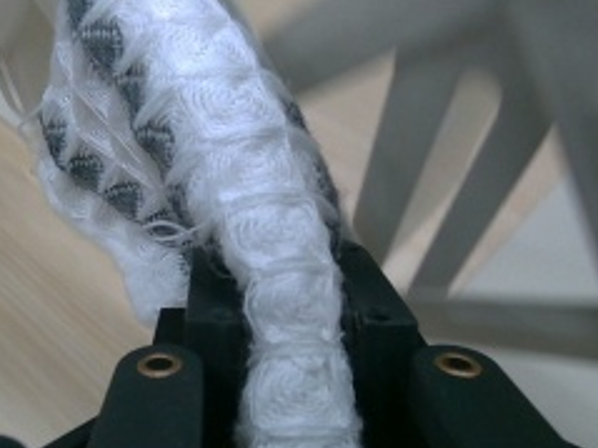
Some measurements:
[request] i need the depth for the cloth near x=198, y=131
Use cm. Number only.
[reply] 8
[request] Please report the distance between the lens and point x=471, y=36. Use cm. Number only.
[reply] 7
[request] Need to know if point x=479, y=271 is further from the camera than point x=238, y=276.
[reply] yes
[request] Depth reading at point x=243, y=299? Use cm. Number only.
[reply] 8
